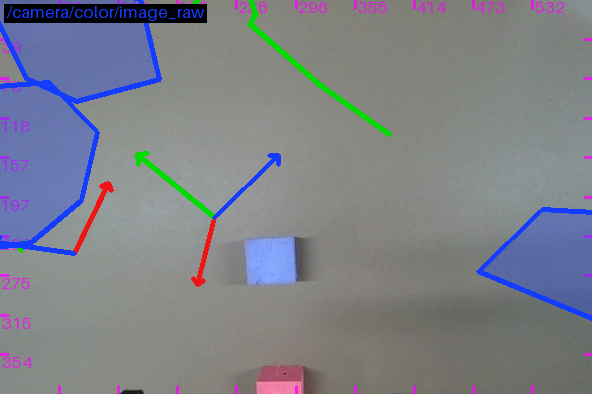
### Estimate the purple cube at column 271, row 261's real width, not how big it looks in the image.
6.6 centimeters

